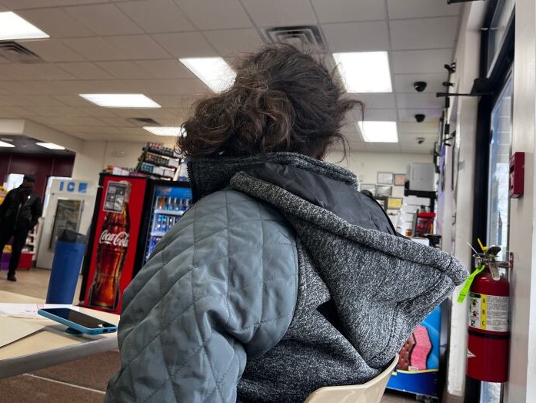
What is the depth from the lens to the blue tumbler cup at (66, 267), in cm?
192.2
